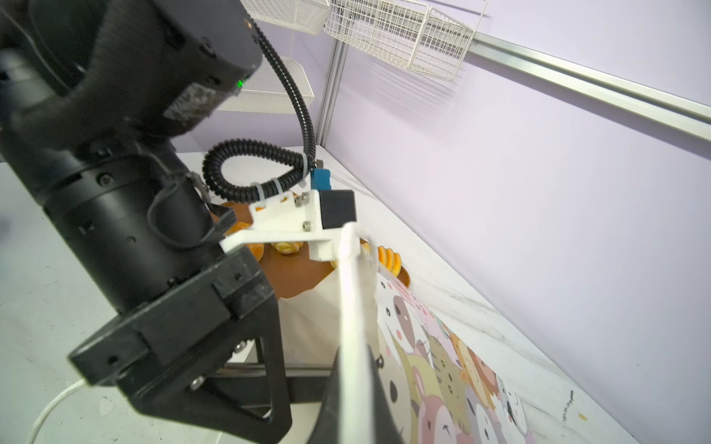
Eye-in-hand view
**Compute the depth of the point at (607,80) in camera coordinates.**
34.7 cm

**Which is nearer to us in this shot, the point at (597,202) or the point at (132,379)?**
the point at (132,379)

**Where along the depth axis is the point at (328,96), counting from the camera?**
81.1 cm

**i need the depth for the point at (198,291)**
9.9 cm

